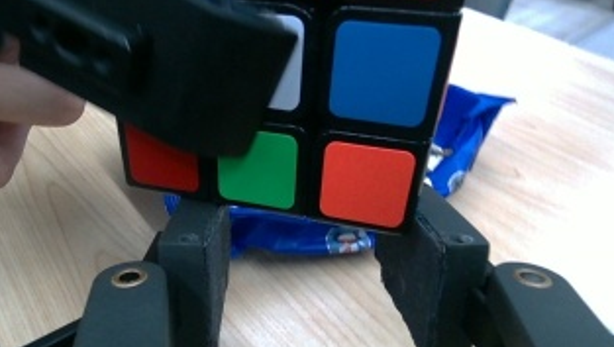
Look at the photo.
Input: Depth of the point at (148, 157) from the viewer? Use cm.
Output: 9.0
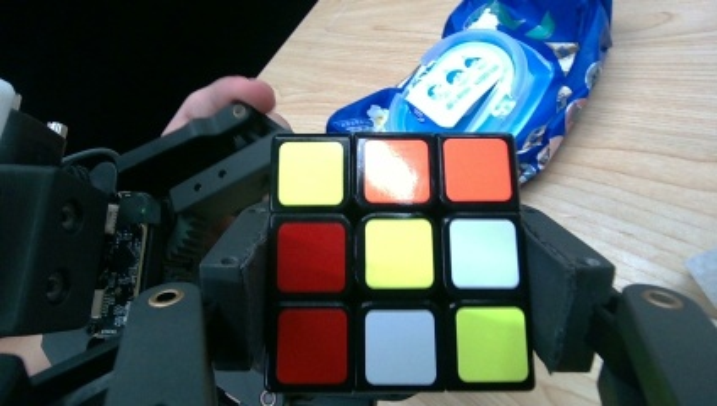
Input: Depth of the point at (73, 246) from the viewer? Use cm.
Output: 9.7
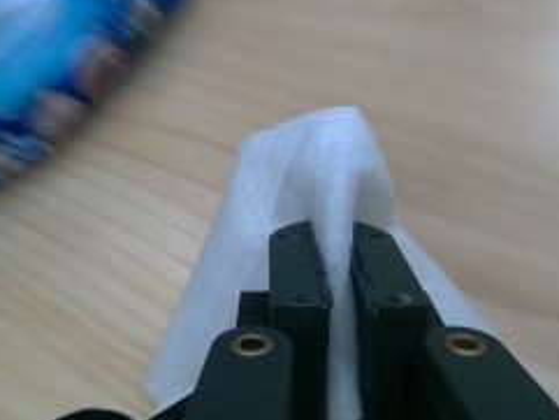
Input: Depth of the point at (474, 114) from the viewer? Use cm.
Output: 16.3
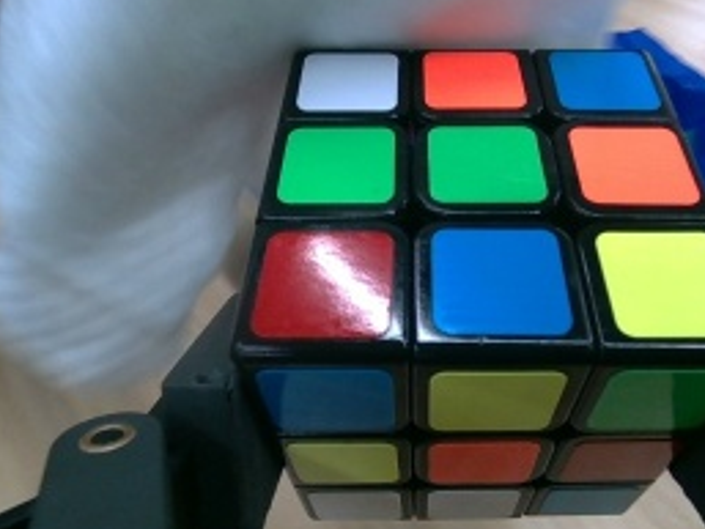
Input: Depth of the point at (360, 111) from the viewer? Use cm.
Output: 8.7
